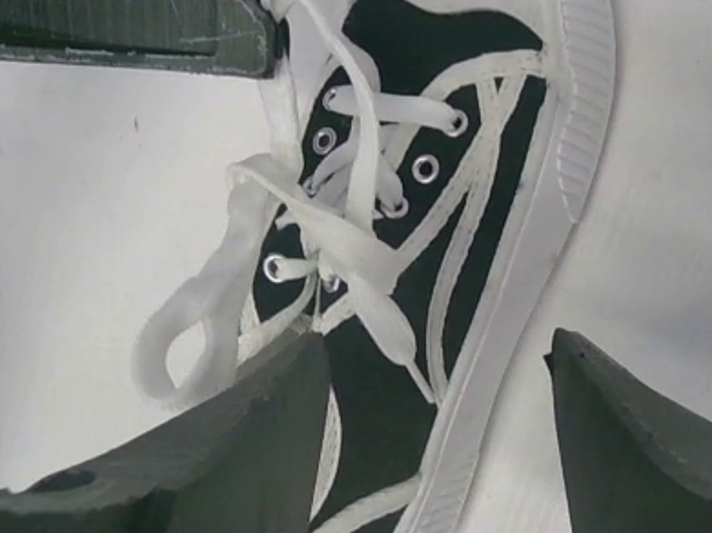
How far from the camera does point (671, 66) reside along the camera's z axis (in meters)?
0.211

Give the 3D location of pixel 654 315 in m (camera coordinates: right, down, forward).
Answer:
(0.093, 0.015, 0.212)

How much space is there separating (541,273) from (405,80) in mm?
74

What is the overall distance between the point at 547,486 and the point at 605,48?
14.3 cm

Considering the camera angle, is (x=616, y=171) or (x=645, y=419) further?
(x=616, y=171)

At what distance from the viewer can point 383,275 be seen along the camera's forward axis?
0.196 metres

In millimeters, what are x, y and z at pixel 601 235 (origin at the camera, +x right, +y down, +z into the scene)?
(80, -10, 223)

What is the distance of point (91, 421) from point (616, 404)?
34.3 centimetres

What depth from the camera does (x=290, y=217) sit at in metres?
0.206

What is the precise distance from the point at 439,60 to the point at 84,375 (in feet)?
0.892

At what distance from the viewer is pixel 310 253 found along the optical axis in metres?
0.207

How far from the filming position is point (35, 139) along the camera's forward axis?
1.423ft

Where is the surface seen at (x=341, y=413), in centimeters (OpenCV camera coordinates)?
(-0.4, 4.1, 20.2)

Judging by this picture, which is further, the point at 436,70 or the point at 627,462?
the point at 436,70

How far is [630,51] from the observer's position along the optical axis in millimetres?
219

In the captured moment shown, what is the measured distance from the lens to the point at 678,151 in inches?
8.22

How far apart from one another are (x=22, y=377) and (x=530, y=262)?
13.05 inches

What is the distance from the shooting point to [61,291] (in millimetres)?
411

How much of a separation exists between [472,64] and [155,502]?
168 mm

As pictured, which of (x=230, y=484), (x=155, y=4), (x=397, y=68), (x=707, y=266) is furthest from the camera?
(x=397, y=68)

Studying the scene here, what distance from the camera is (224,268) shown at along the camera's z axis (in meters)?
0.172

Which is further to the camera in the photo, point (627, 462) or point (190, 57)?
point (190, 57)

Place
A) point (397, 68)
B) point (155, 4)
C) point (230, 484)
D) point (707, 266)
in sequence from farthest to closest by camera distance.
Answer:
point (397, 68) > point (707, 266) > point (155, 4) > point (230, 484)
